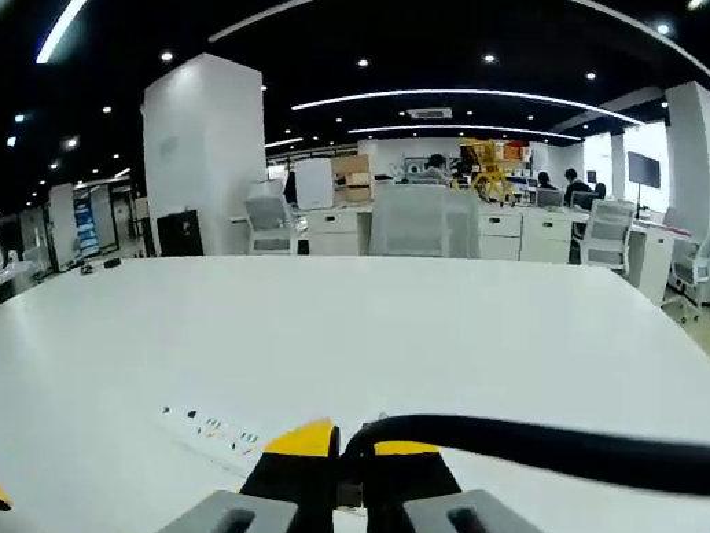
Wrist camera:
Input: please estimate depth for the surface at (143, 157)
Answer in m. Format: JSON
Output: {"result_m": 2.58}
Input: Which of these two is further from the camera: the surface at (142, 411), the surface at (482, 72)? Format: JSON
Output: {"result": "surface at (482, 72)"}
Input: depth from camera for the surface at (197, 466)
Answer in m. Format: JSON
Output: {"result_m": 0.16}
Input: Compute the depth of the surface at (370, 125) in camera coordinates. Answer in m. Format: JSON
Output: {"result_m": 4.73}
